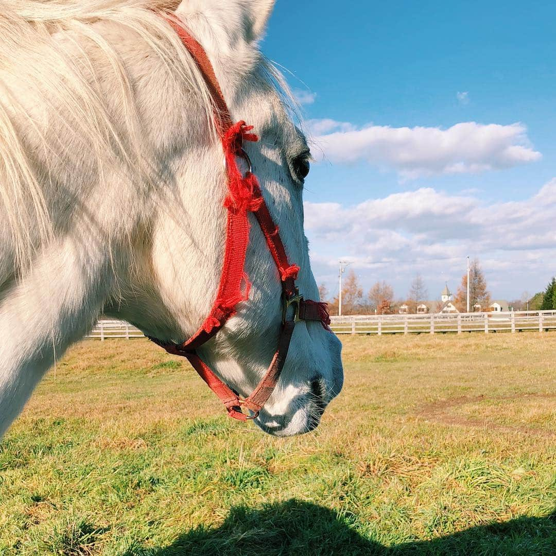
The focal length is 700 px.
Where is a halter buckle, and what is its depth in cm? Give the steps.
Position in the image: (290, 302)
Opposite edges: (284, 324), (296, 286)
Size in pixels = sqrt((296 - 284)^2 + (324 - 286)^2) = 40 px
True size ≈ 5.0 cm
Depth = focal length * true size / size in pixels = 700 * 5.0 / 40 = 87.5 cm
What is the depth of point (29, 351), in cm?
71.1
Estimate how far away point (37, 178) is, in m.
0.714
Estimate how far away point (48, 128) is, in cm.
71.9
